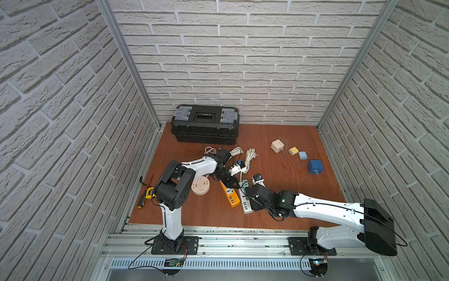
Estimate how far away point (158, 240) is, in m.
0.765
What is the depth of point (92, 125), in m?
0.666
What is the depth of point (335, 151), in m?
1.096
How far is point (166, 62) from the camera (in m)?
0.916
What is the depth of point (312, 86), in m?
1.033
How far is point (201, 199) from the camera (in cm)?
89.3
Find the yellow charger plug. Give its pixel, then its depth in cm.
(293, 151), 107.3 cm
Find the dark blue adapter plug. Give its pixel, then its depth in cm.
(315, 167), 96.3 cm
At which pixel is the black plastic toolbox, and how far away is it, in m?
(203, 124), 0.998 m
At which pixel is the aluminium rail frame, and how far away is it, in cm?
(227, 252), 74.7 cm
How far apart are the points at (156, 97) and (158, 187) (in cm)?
75.2
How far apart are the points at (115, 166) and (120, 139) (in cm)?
13.4
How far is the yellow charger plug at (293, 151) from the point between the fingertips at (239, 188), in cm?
43.5
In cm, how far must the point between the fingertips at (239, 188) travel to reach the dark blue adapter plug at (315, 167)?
45.2
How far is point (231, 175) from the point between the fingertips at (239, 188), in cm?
10.5
